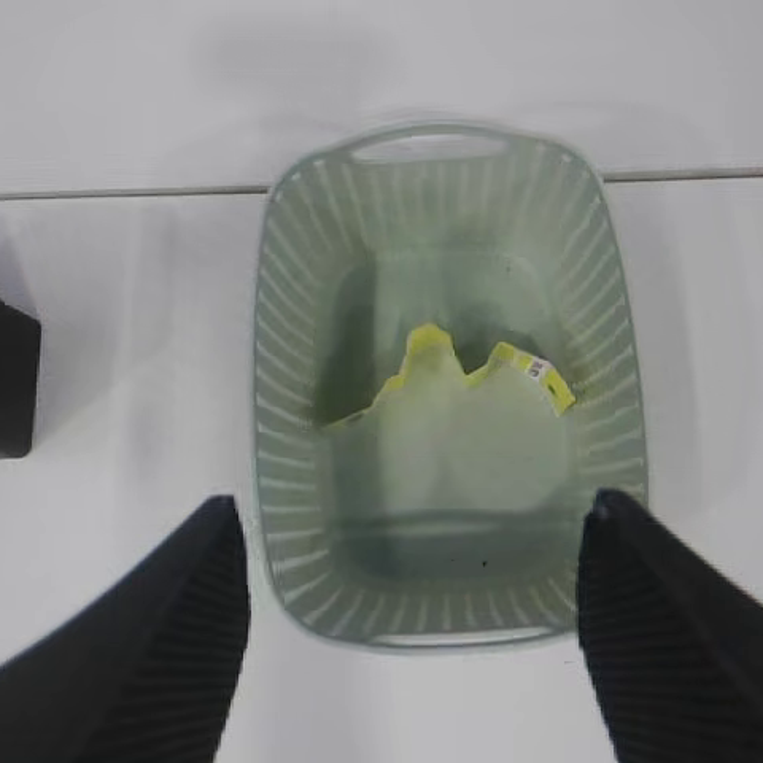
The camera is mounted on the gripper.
The width of the basket is 15.5 cm.
